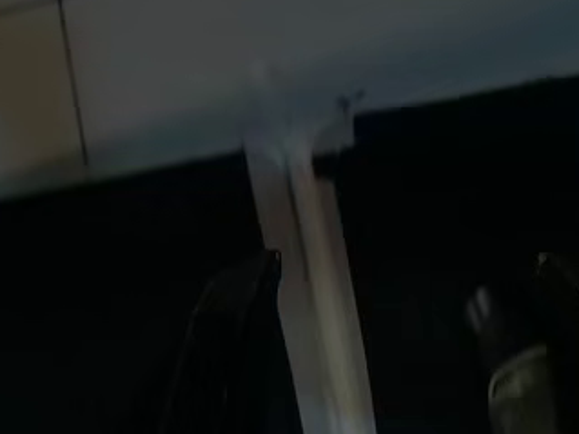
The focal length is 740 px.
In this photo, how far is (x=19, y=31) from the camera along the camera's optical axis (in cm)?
75.9

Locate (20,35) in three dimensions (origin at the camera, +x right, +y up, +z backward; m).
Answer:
(-0.268, 0.183, -0.758)

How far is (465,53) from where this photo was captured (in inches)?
25.63

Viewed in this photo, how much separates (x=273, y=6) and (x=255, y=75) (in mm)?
67

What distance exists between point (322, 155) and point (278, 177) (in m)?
0.04

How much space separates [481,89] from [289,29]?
0.19m

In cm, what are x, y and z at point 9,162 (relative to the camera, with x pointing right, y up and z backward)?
(-27.6, 5.5, -75.5)

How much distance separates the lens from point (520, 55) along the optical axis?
64.1cm

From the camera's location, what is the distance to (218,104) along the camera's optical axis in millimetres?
703

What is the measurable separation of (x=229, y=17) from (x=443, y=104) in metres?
0.22

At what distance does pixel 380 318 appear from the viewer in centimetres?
66.8

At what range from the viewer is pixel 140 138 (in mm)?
721

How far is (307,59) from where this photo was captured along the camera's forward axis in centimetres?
68.3

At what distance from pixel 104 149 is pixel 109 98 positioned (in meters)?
0.05

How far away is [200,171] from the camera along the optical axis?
706 mm

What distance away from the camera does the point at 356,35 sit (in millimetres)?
673

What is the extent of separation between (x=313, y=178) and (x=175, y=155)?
13.6 cm

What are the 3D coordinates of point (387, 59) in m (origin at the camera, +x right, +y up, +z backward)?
(0.089, 0.144, -0.666)
